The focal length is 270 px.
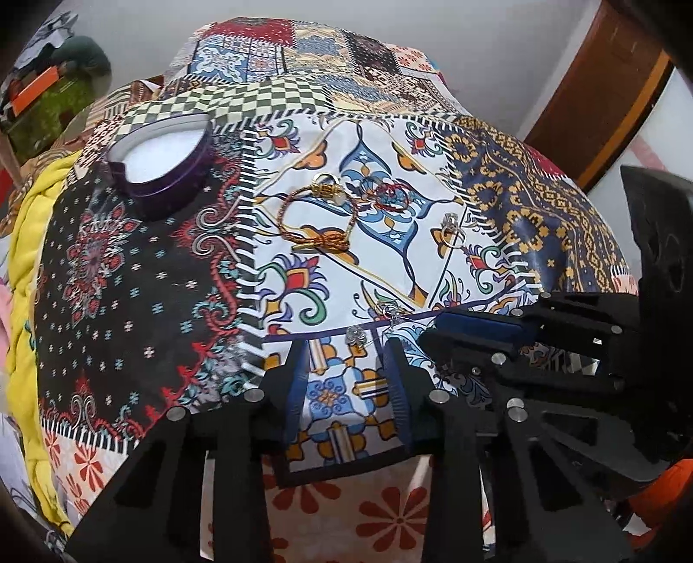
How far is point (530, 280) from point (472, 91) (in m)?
1.92

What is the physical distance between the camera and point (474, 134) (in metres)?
0.28

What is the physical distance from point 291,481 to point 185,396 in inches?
2.43

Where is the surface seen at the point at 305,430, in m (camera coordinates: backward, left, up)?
(-0.103, 0.019, -0.067)

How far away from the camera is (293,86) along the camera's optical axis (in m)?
0.24

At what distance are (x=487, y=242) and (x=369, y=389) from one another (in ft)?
0.53

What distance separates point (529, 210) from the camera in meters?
0.18

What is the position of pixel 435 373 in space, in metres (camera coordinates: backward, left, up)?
(-0.133, -0.048, -0.051)

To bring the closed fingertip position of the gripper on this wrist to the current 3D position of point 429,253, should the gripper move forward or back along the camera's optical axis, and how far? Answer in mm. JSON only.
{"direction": "forward", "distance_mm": 51}

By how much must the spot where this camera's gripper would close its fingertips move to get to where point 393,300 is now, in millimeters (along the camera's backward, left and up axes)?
(-24, -27, 22)

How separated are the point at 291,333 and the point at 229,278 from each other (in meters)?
0.05

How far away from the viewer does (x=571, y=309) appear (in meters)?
0.11

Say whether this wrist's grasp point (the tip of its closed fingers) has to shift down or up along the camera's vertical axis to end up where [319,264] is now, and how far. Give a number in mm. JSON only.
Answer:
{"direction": "up", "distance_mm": 43}

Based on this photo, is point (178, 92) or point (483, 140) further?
point (178, 92)

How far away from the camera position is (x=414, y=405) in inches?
2.99

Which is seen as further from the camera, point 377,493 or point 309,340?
point 309,340

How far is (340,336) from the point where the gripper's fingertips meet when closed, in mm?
8

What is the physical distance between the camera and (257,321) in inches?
4.99

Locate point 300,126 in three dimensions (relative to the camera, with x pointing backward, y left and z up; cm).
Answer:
(-20.5, 4.2, 13.5)

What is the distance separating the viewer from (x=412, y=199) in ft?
0.71

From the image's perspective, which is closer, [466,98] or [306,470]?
[306,470]

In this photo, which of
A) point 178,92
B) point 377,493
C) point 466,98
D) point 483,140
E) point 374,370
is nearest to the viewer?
point 377,493

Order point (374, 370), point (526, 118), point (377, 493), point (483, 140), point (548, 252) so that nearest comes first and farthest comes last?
1. point (377, 493)
2. point (374, 370)
3. point (548, 252)
4. point (483, 140)
5. point (526, 118)

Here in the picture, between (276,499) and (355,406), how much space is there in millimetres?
60

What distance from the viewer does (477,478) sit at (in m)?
0.04

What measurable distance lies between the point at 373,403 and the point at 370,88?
40.9 centimetres

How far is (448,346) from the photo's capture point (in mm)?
126
